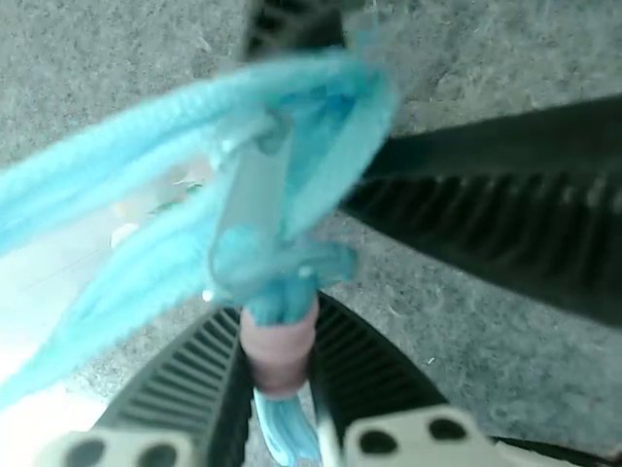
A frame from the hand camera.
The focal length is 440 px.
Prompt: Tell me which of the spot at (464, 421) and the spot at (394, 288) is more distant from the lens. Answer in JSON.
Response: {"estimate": "spot at (394, 288)"}

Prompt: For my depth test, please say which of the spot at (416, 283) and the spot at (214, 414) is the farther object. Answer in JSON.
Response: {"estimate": "spot at (416, 283)"}

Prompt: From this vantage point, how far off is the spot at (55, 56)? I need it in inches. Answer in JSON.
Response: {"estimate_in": 12.2}

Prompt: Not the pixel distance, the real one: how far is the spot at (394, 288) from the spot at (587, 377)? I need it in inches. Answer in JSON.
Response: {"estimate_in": 4.2}

